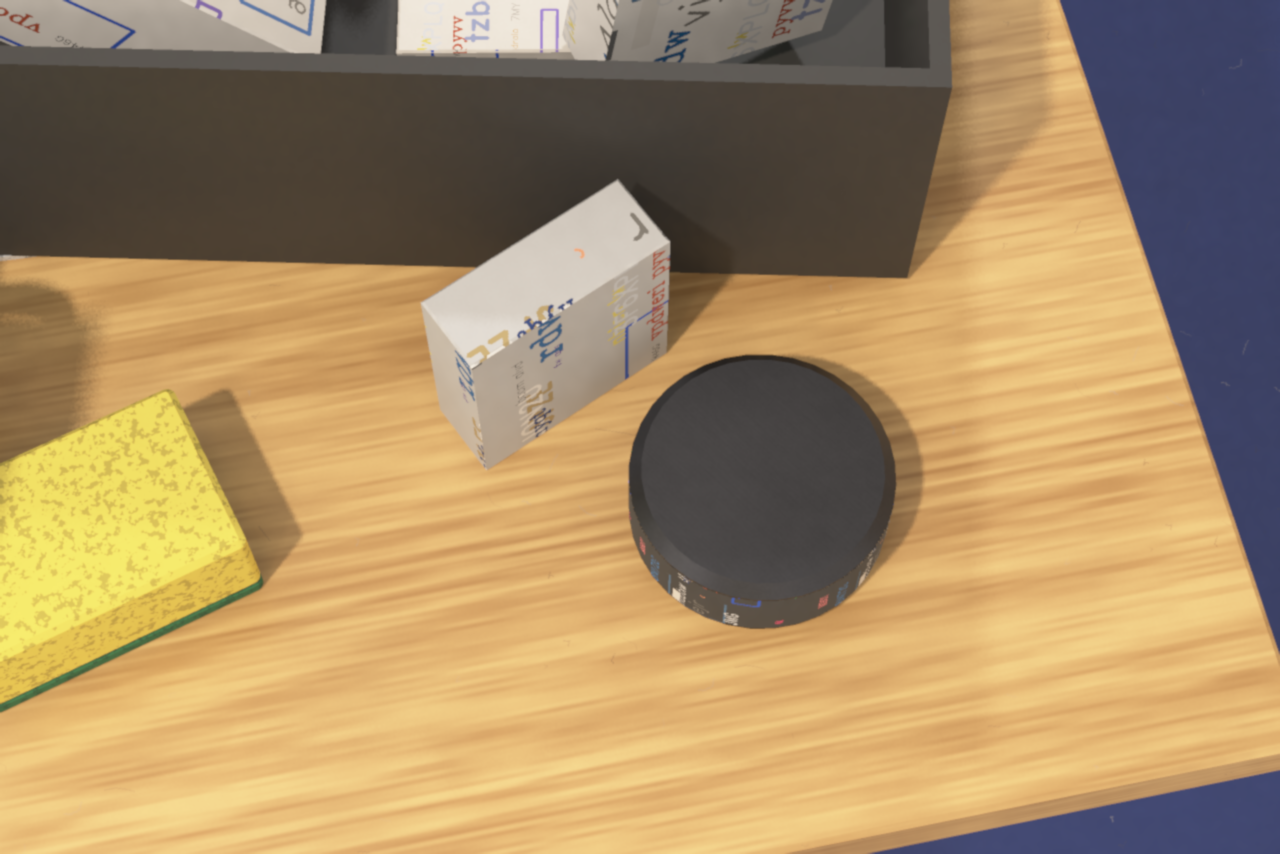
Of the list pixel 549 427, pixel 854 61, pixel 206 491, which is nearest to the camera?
pixel 206 491

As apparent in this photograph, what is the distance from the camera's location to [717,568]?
70.3 cm

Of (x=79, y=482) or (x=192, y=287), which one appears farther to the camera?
(x=192, y=287)

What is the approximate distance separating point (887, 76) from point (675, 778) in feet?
0.742

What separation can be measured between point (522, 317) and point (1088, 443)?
0.202m

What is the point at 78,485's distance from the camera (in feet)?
2.321

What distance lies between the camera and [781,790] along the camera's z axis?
2.328 ft

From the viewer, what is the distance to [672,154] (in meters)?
0.711

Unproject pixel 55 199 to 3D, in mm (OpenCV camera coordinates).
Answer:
(-192, -75, 747)

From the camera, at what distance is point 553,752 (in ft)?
2.343

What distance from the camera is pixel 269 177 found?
2.397ft

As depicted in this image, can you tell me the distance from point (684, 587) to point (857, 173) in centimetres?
14.2

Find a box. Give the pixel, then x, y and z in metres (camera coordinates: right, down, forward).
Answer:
(550, 323), at (-0.027, -0.032, 0.692)

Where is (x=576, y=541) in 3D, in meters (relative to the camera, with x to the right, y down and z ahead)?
(-0.021, 0.038, 0.744)

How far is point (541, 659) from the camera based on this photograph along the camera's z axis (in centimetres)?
72.7

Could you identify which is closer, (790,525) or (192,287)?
(790,525)

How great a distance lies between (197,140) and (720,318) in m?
0.187

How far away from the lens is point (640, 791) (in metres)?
0.709
